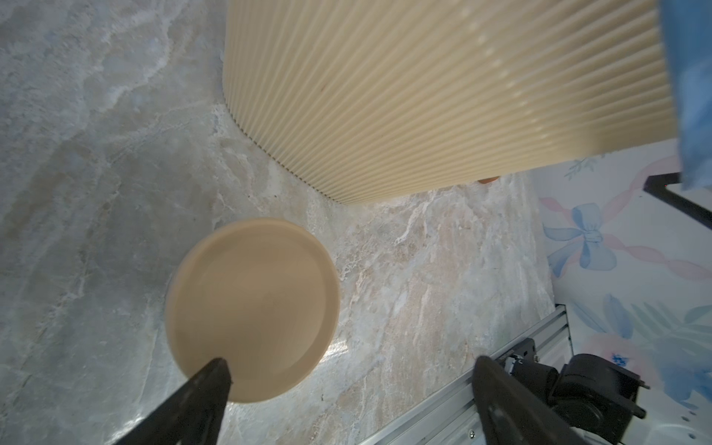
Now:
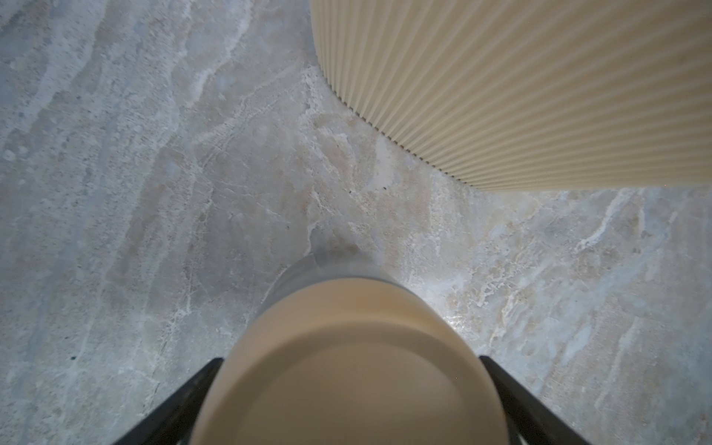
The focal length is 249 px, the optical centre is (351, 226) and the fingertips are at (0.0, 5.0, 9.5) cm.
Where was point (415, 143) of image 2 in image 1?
[296, 166]
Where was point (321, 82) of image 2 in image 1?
[227, 116]
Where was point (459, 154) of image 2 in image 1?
[323, 175]
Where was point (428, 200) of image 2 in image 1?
[306, 207]
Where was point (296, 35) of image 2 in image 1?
[207, 79]
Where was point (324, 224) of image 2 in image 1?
[227, 219]
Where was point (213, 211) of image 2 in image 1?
[119, 202]
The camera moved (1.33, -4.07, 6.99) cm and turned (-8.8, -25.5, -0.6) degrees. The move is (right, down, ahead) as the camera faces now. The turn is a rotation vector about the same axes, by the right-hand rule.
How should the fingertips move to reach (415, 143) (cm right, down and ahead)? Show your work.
In image 1: (296, 166)
Lens distortion: small
With the camera's turn undone = (296, 166) rotated by (8.8, 25.5, 0.6) degrees = (410, 123)
Parallax in y = 123 − 143 = -20 px
Pixels from centre = 123 − 226 = -103 px
Depth = (focal length × move down − pixels from centre × move ahead) / parallax = (249 × (-4.07) − (-103) × 6.99) / (-20) = (-1013.43 − (-719.97)) / (-20) = -293.46 / (-20) = 14.7 cm
Right of the camera ≈ 3.9 cm
Down from the camera ≈ -4.7 cm
Offset = (right, down, depth) − fingertips = (3.9, -4.7, 14.7) − (0.0, 5.0, 9.5) = (3.9, -9.7, 5.2) cm
Between the fingers? no
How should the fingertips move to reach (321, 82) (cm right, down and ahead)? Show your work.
In image 1: (227, 116)
Lens distortion: small
With the camera's turn undone = (227, 116) rotated by (8.8, 25.5, 0.6) degrees = (344, 81)
Parallax in x = 344 − 321 = 23 px
Pixels from centre = 344 − 351 = -7 px
Depth = (focal length × move right − pixels from centre × move ahead) / parallax = (249 × 1.33 − (-7) × 6.99) / 23 = (331.17 − (-48.93)) / 23 = 380.1 / 23 = 16.5 cm
Right of the camera ≈ -1.9 cm
Down from the camera ≈ -9.0 cm
Offset = (right, down, depth) − fingertips = (-1.9, -9.0, 16.5) − (0.0, 5.0, 9.5) = (-1.9, -14.0, 7.0) cm
Between the fingers? no
